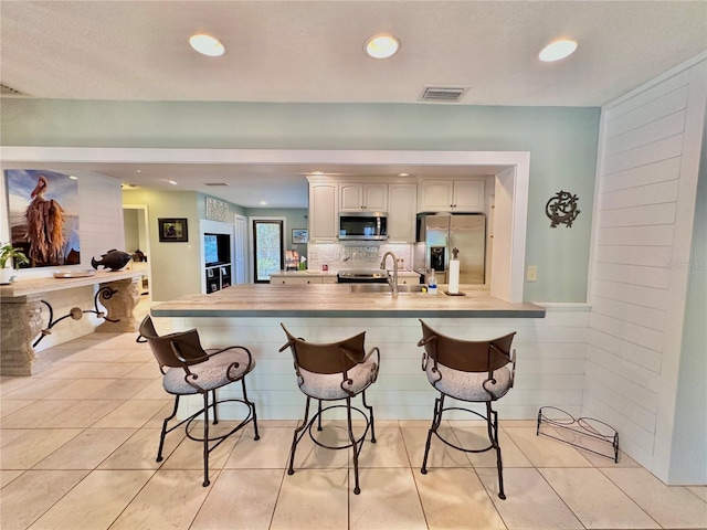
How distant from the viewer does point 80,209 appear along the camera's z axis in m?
4.02

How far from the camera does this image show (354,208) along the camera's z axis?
4480mm

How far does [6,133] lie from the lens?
84.8 inches

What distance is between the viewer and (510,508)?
1543 mm

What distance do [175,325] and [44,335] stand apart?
7.77 feet

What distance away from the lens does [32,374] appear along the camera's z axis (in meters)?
3.04

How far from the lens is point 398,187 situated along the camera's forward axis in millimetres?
4449

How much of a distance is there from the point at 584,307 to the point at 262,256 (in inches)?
319

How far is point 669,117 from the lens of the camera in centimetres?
173

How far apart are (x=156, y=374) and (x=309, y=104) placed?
10.2 feet

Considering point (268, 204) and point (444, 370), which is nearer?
point (444, 370)

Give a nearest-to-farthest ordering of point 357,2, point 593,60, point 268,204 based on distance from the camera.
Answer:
point 357,2
point 593,60
point 268,204

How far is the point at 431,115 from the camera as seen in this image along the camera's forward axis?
222cm

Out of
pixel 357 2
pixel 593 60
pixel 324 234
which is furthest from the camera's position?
pixel 324 234

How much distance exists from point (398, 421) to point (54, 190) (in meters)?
4.90

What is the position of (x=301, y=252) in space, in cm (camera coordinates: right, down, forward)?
(-157, -38, 864)

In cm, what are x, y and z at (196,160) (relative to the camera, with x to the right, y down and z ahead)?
(-120, -80, 221)

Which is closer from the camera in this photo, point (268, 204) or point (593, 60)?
point (593, 60)

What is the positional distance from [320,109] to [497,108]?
4.46ft

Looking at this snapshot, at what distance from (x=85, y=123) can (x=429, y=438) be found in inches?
130

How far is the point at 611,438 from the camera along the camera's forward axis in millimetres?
2051

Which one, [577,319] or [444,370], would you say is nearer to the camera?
[444,370]

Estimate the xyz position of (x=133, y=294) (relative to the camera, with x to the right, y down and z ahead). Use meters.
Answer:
(-3.42, 0.45, 4.48)
